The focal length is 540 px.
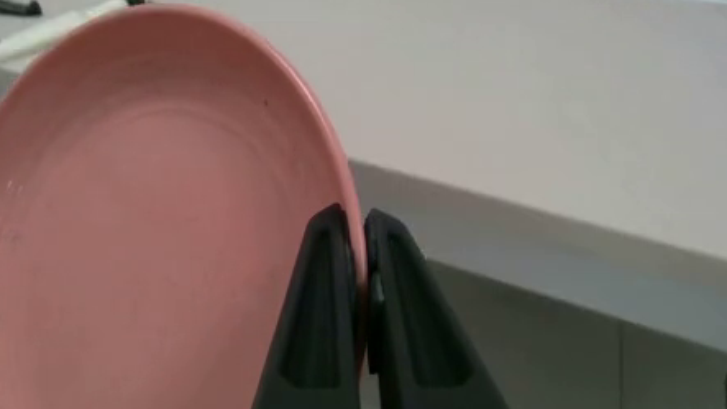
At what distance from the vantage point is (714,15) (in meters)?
0.646

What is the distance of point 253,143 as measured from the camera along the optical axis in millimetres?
144

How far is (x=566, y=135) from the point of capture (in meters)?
0.330

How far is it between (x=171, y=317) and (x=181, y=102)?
0.063m

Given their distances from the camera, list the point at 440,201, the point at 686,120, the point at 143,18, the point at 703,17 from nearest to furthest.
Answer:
the point at 143,18, the point at 440,201, the point at 686,120, the point at 703,17

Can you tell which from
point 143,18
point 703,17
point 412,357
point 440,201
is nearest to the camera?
point 412,357

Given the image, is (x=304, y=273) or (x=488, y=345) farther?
(x=488, y=345)

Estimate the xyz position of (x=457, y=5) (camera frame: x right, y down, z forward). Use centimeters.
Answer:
(9.6, -20.7, 58.4)

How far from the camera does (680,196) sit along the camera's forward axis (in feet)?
0.928

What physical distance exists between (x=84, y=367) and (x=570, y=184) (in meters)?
0.235

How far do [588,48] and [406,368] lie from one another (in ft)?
1.580

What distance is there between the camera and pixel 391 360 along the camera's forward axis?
3.28 inches

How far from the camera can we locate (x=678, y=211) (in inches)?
10.62

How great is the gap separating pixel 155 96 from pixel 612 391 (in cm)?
61.2

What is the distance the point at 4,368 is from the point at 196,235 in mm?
83

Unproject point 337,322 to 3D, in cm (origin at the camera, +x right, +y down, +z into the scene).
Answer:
(-0.5, 2.0, 8.7)

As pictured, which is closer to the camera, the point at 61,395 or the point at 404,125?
the point at 61,395

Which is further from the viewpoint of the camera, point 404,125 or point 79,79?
point 404,125

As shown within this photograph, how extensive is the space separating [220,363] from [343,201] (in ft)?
0.205

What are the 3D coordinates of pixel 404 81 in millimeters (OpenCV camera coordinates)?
(27, -85, 381)

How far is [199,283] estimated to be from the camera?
14.8cm

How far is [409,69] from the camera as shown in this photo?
401 millimetres

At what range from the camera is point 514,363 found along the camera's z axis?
2.047 ft
